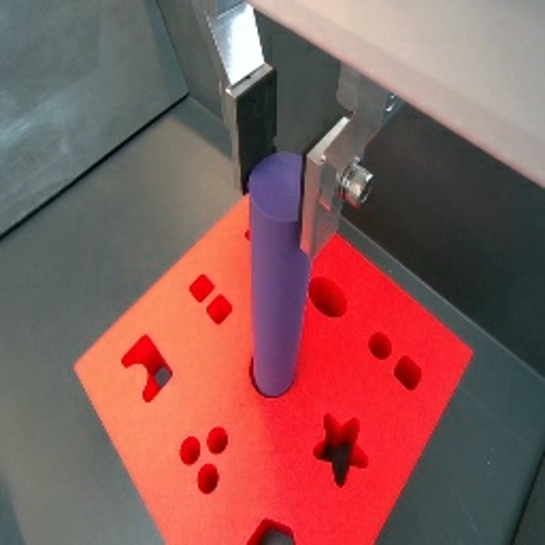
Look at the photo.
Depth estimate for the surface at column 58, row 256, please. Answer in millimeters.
388 millimeters
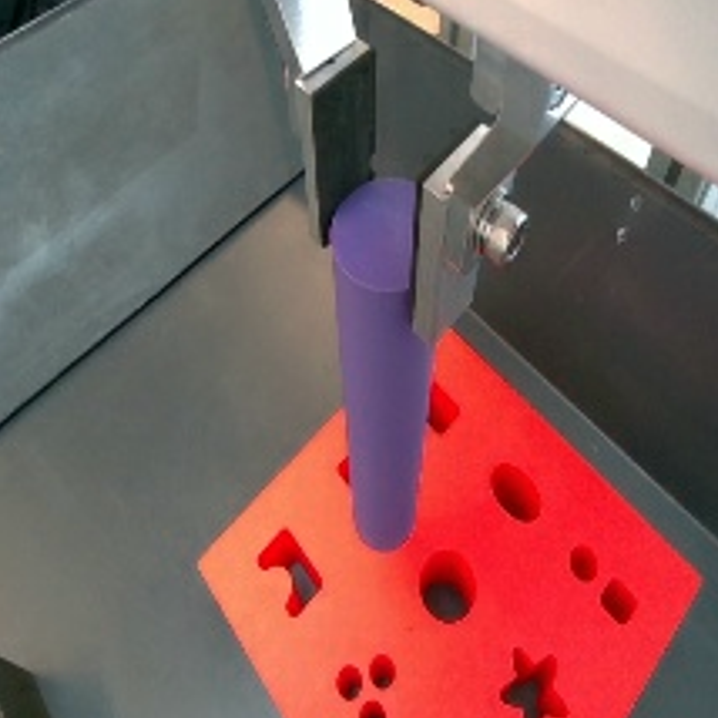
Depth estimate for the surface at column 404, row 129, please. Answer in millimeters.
500 millimeters
